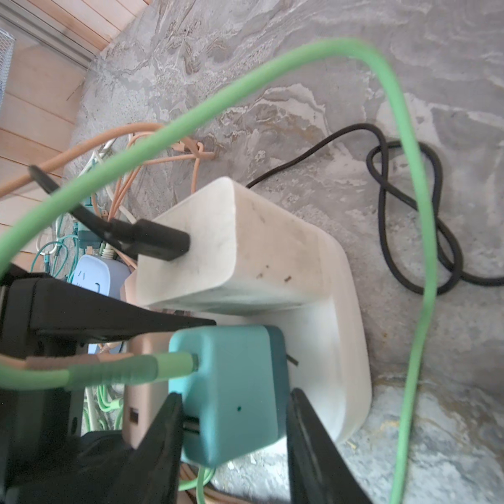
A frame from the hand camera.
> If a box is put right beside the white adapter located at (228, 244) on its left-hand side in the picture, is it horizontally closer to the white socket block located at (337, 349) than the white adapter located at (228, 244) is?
no
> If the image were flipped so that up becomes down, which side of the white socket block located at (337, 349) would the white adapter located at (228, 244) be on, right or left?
left
